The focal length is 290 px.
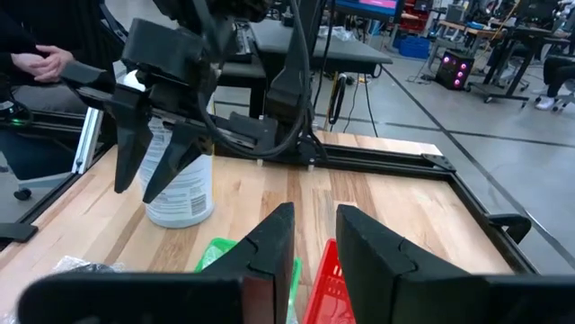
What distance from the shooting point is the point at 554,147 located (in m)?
3.175

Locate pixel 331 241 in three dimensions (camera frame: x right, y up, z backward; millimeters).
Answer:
(57, -101, -376)

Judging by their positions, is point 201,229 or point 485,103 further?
point 485,103

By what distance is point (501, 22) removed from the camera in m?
3.968

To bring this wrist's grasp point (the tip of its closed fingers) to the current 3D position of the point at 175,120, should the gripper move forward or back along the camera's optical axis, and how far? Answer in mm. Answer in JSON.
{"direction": "forward", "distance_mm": 160}

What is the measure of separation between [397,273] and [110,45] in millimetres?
603

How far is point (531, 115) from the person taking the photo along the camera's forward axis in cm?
399.5

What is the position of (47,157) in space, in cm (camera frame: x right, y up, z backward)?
(-78.9, 1.7, -94.7)

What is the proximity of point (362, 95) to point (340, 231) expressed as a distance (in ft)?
12.912

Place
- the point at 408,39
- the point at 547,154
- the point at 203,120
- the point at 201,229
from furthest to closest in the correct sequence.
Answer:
the point at 408,39, the point at 547,154, the point at 201,229, the point at 203,120

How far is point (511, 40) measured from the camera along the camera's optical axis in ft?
12.901

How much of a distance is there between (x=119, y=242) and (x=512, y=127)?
171.51 inches

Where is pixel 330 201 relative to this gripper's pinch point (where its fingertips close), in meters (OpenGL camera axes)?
(0.069, -0.052, -0.432)

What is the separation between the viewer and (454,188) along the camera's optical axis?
62.2 cm

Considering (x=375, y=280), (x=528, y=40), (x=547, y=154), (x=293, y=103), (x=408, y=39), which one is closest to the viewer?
(x=375, y=280)

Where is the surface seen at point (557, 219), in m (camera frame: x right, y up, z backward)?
(1.951, -0.405, -2.088)

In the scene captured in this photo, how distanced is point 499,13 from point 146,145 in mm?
5292

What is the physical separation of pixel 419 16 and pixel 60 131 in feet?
19.131

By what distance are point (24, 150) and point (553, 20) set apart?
17.093 feet

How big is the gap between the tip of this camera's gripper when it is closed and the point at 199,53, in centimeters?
17.3

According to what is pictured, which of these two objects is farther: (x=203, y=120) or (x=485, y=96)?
(x=485, y=96)

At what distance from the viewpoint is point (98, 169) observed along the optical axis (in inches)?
20.90

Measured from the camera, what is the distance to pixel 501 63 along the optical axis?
4317 mm

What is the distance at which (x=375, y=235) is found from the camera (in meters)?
0.077

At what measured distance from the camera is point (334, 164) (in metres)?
0.633

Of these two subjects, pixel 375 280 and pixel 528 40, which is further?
pixel 528 40

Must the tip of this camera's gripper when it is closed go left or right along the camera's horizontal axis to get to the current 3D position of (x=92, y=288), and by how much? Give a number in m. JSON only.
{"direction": "left", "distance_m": 0.034}
